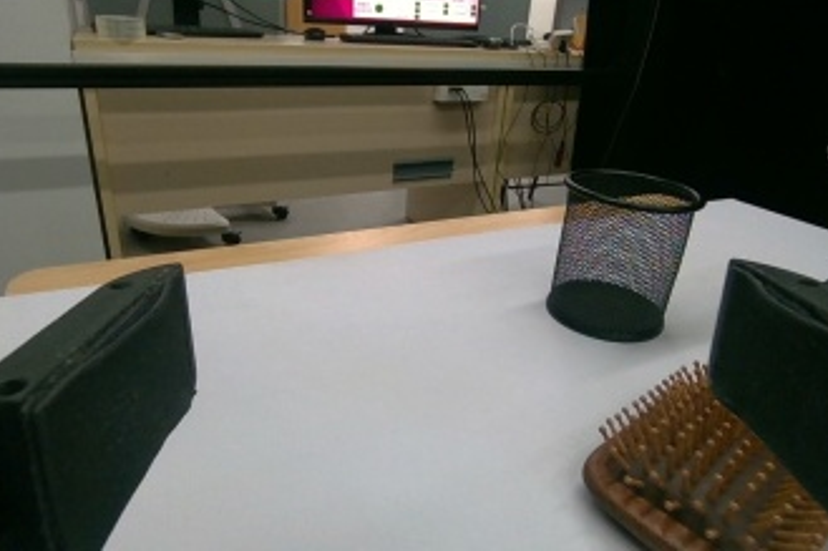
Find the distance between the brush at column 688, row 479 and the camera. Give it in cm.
The brush at column 688, row 479 sits about 21.8 cm away.
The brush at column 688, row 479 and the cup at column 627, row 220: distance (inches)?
They're about 6.5 in apart.
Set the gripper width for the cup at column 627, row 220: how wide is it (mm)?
It measures about 77 mm.
